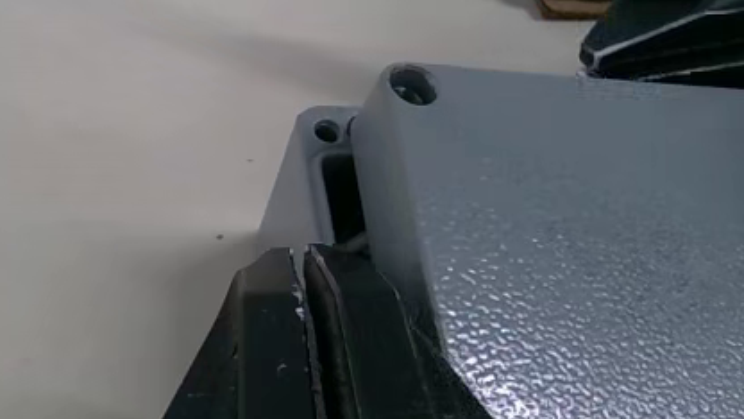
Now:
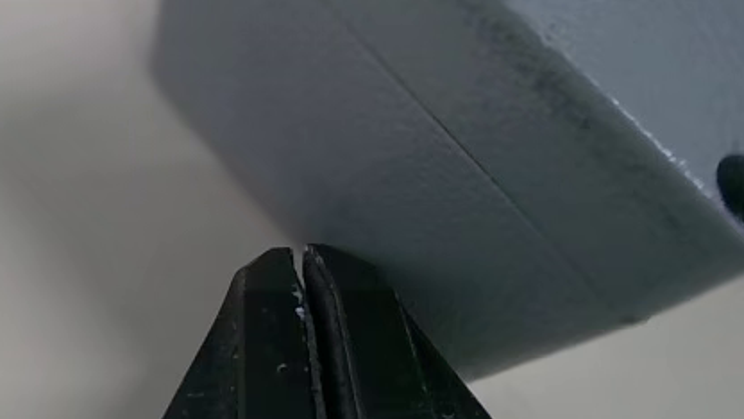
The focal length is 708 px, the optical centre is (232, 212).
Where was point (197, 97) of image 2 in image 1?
hidden
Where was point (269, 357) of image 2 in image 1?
on the gripper
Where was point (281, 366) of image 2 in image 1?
on the gripper
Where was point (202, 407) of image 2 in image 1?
on the gripper
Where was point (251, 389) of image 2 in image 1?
on the gripper
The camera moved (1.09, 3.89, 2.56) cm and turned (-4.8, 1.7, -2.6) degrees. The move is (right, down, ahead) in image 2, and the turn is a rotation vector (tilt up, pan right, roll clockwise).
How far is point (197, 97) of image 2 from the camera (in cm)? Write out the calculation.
Same point in image 1: hidden, so can't triangulate
Depth ≈ 10.6 cm
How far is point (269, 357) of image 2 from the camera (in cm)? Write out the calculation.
Same point in image 1: it moves with the camera, so can't triangulate
Depth ≈ 6.8 cm
